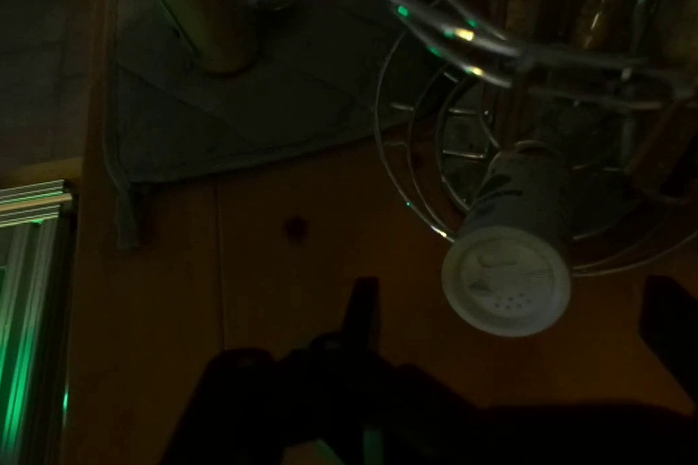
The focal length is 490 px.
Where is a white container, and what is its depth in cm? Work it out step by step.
Pixel: (506, 266)
Opposite edges: (454, 242), (568, 240)
Size in the image = sqrt((568 - 454)**2 + (242 - 240)**2) = 114 px
Real size ~ 3.7 cm
Depth = focal length * real size / size in the image = 490 * 3.7 / 114 = 15.9 cm
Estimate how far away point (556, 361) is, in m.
0.230
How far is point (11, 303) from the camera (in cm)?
36.2
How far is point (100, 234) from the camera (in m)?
0.272
